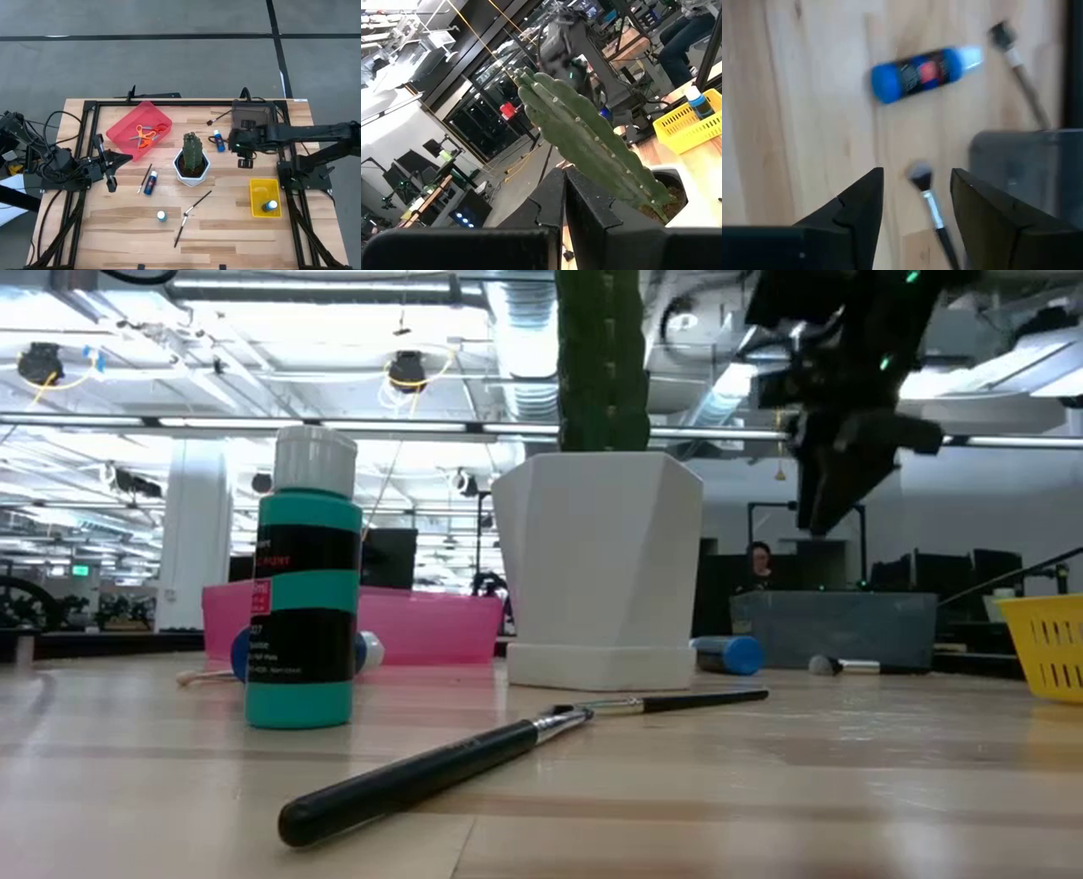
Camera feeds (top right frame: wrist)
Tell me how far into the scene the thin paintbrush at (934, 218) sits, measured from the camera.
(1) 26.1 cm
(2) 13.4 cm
1
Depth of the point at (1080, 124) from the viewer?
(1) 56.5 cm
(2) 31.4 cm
2
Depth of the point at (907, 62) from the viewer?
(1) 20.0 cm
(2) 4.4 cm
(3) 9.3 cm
1
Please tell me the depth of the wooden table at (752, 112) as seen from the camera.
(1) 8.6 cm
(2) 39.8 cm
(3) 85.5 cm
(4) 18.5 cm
4
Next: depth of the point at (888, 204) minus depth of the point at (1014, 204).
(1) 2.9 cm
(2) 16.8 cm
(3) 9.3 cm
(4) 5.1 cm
2
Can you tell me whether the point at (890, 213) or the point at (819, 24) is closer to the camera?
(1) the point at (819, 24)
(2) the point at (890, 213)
1
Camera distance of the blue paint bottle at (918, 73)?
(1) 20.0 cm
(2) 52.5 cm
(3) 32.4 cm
1
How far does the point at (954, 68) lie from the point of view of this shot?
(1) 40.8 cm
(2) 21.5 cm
2
